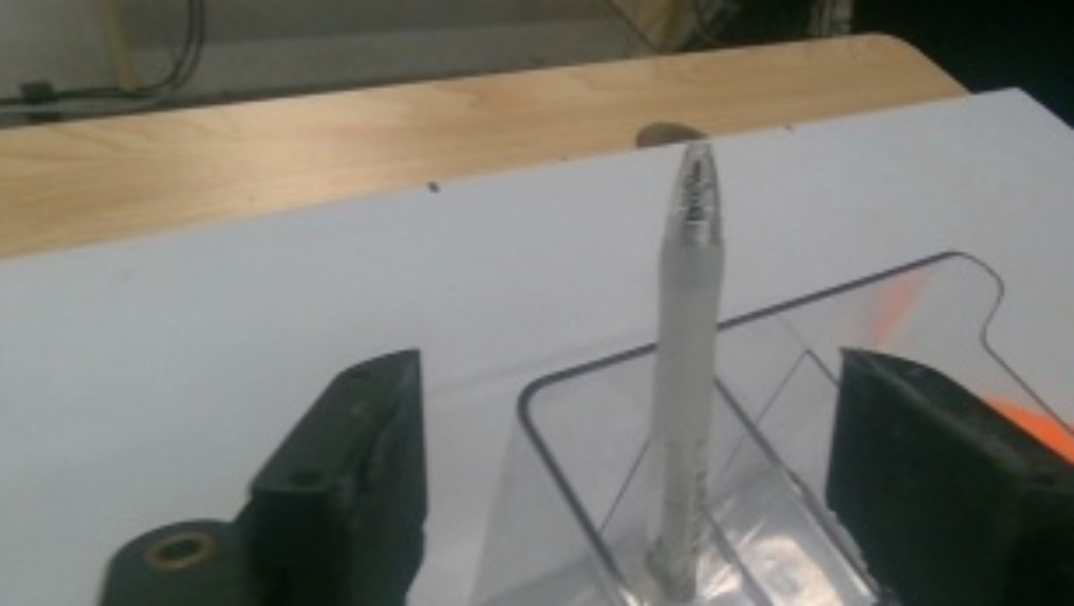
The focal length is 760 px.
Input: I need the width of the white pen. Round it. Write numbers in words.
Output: One centimetre.
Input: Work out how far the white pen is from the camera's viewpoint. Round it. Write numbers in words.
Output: Thirteen centimetres.
